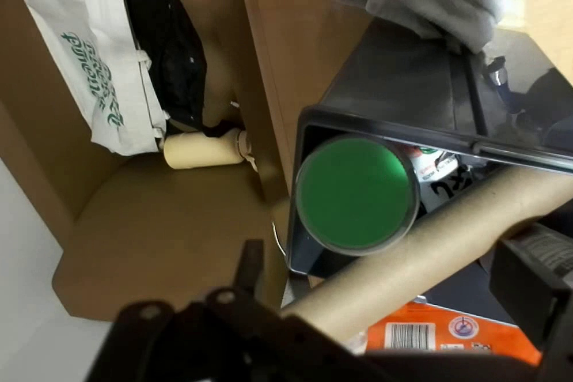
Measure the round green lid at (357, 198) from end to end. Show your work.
True size ≈ 6.6 cm
Edges: (312, 153), (396, 237)
Size in the image = sqrt((396 - 312)^2 + (237 - 153)^2) = 119 px
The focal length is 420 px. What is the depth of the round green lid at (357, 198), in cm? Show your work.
Distance from the camera = focal length * true size / size in the image = 420 * 6.6 / 119 = 23.3 cm
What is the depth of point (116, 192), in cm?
114.2
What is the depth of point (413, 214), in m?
0.233
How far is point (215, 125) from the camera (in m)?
1.100
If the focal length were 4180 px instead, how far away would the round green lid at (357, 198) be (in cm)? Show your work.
Distance from the camera = focal length * true size / size in the image = 4180 * 6.6 / 119 = 231.8 cm
